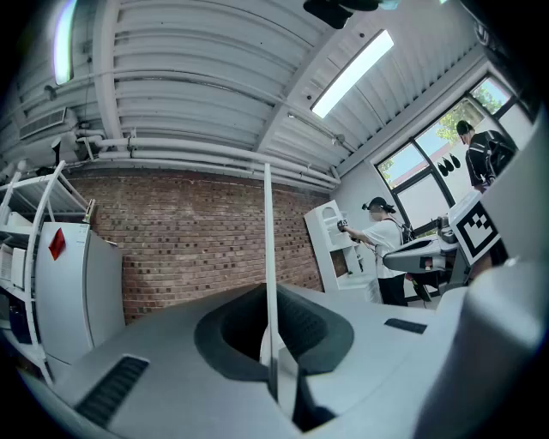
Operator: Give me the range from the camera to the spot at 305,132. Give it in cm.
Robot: 166.8
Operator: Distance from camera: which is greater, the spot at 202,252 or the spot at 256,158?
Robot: spot at 256,158
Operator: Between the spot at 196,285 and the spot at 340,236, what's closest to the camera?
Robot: spot at 196,285
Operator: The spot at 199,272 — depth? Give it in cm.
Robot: 108.2
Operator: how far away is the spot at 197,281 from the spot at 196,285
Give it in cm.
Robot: 4.3
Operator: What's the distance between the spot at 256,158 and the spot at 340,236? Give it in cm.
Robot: 164.7
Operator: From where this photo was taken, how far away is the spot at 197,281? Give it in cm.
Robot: 104.0
